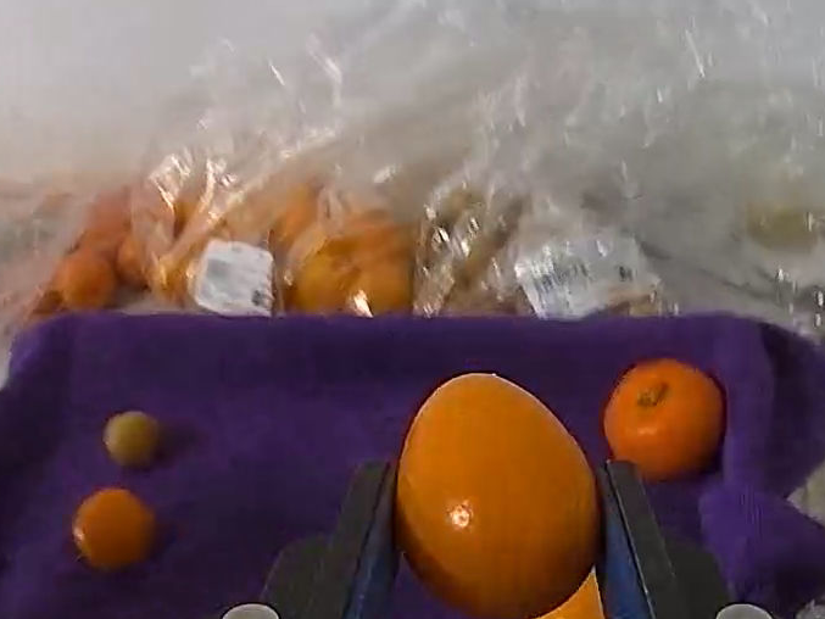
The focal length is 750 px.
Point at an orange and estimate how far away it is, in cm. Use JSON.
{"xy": [497, 530], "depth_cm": 9.7}
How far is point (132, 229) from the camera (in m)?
0.43
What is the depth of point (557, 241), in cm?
32.4
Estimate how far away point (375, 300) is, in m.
0.35
